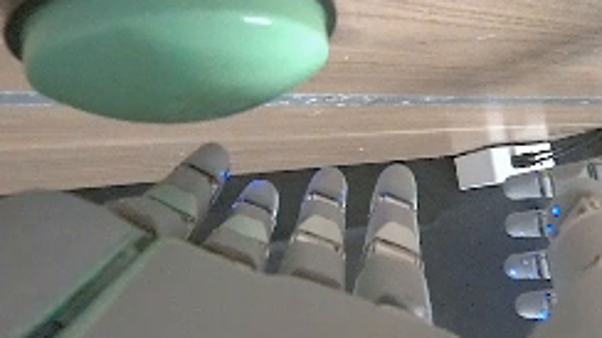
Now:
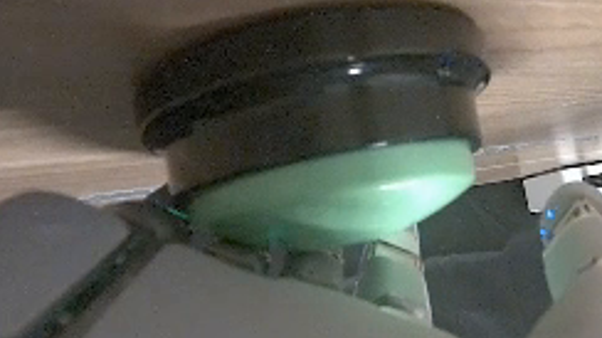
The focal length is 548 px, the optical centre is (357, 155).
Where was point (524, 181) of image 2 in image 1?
[455, 158]
